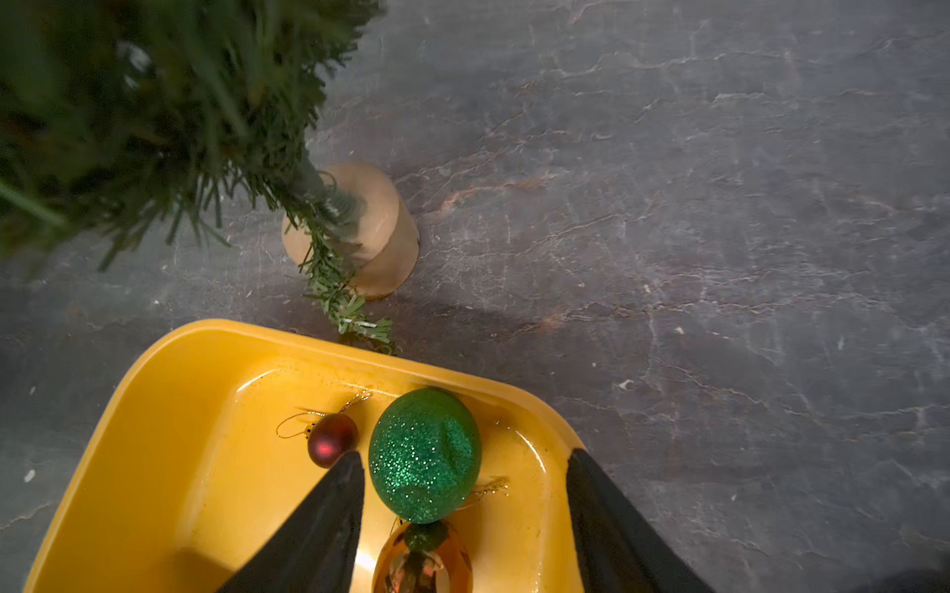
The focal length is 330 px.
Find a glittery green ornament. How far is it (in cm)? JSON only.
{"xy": [423, 443], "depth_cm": 15.1}
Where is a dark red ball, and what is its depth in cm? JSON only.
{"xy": [334, 435], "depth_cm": 18.8}
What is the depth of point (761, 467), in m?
0.181
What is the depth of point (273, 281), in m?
0.258
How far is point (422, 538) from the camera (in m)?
0.158
